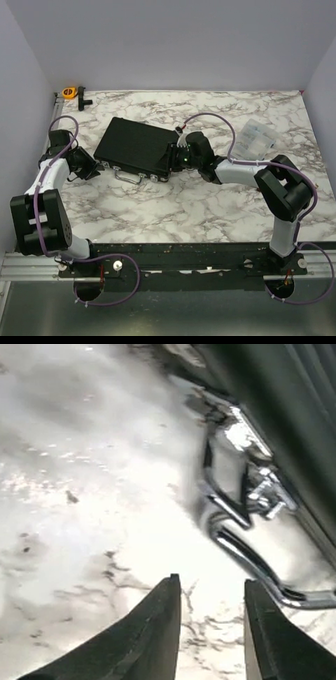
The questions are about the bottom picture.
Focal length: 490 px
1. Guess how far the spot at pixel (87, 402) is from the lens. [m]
Around 0.178 m.
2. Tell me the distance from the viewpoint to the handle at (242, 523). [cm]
Close to 21.4 cm.
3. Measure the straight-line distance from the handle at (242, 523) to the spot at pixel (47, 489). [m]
About 0.082 m, straight-line.
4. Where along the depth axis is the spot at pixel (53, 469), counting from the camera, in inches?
Approximately 7.2 in.
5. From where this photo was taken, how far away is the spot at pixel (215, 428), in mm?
The camera is 162 mm from the spot at pixel (215, 428).
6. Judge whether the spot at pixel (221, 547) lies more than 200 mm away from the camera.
Yes.
